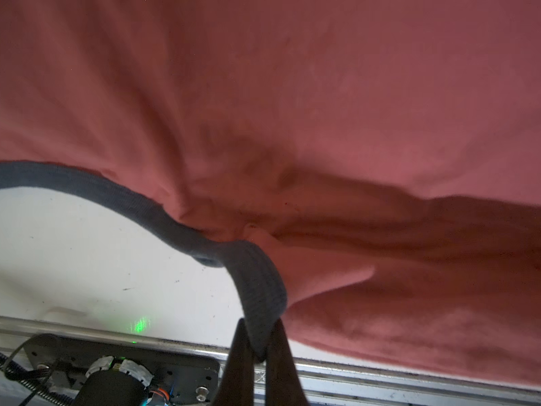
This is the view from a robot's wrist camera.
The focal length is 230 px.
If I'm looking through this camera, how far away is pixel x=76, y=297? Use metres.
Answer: 0.204 metres
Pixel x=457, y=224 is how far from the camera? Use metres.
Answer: 0.147 metres
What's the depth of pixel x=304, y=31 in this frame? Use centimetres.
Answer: 11.4 centimetres
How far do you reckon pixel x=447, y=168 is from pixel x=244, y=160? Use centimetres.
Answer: 11.5 centimetres
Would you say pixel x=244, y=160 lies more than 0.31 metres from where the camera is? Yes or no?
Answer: No
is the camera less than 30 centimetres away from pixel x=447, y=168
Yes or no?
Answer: Yes
